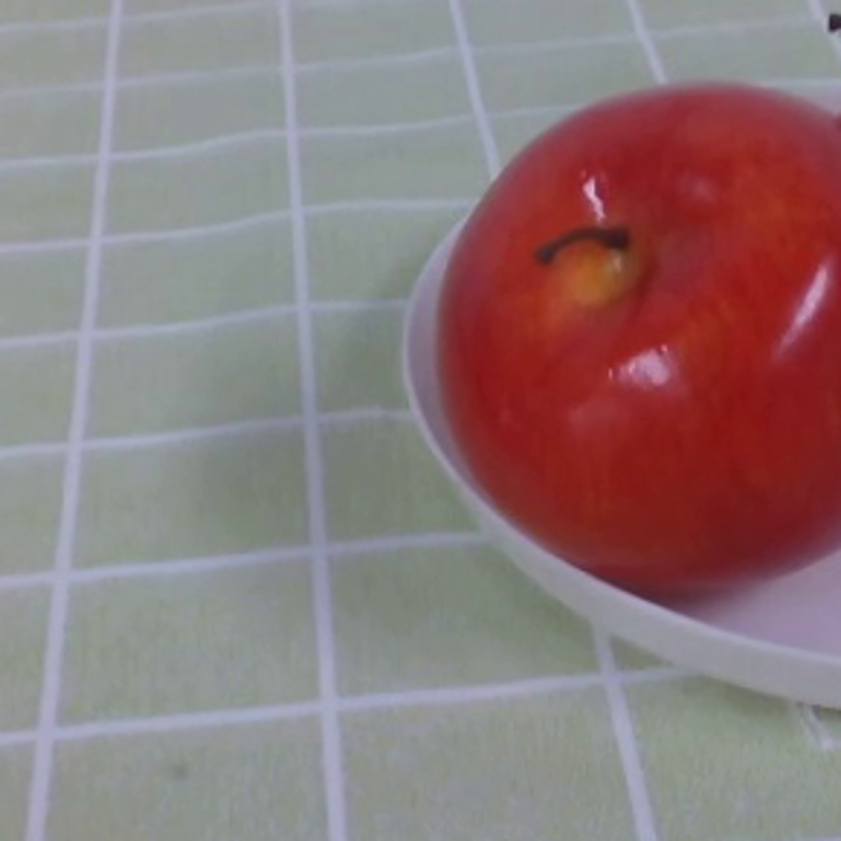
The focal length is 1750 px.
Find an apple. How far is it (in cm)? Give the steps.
Location: (697, 337)
Endpoints: (645, 91), (743, 581)
Apparent span = √((743 - 645)² + (581 - 91)²) = 500 px
True span ≈ 8.0 cm
Depth = focal length · true span / apparent span = 1750 · 8.0 / 500 = 28.0 cm
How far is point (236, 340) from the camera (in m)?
0.385
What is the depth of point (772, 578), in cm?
29.2
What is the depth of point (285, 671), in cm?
30.8
